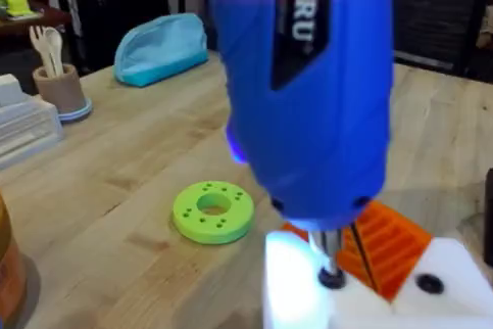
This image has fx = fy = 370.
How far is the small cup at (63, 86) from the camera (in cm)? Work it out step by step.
Physical size ≈ 5.5 cm
Opposite edges: (41, 94), (78, 82)
Size in the image = √((78 - 41)² + (94 - 82)²) = 39 px
Depth = focal length × physical size / size in the image = 370 × 5.5 / 39 = 52.2 cm
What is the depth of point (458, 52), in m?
1.503
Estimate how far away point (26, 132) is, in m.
0.487
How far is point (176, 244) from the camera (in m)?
0.382
